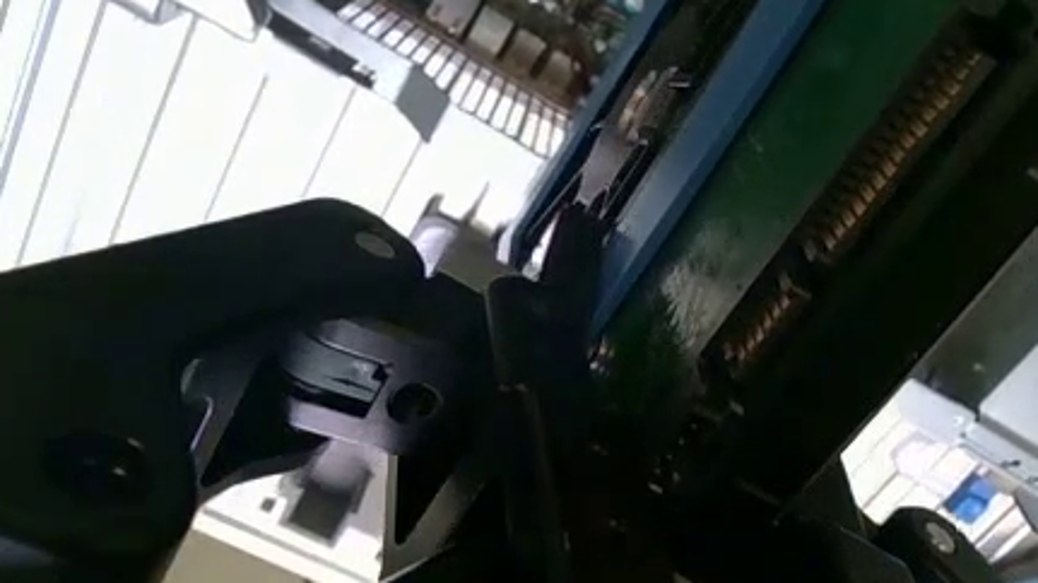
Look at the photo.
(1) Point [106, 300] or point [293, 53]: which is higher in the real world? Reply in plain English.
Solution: Point [106, 300] is higher.
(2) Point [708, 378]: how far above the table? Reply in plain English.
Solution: Its height is 0.380 meters.
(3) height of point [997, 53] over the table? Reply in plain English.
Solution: Its height is 0.381 meters.
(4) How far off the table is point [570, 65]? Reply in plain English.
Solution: Its height is 0.032 meters.
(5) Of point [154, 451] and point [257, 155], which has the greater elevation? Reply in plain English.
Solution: It's point [154, 451].
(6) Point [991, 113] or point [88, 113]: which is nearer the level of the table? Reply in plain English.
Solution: It's point [88, 113].
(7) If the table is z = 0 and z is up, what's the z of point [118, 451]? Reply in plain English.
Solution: It's 0.414 meters up.
